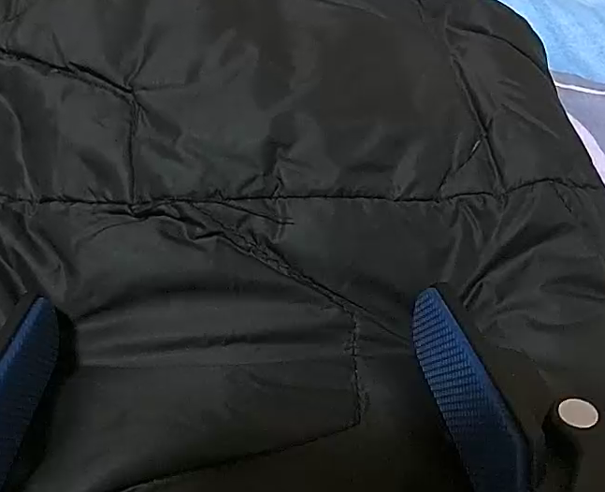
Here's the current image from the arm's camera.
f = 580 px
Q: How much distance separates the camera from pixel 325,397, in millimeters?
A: I'd estimate 105 millimeters.
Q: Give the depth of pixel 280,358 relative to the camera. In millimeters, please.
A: Pixel 280,358 sits about 109 millimeters away.
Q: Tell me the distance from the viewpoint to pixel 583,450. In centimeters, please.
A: It's about 7 centimeters away.
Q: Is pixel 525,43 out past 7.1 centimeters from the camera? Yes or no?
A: yes
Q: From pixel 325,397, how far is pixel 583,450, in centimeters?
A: Around 5 centimeters, point to point.
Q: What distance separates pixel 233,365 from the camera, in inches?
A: 4 inches, roughly.
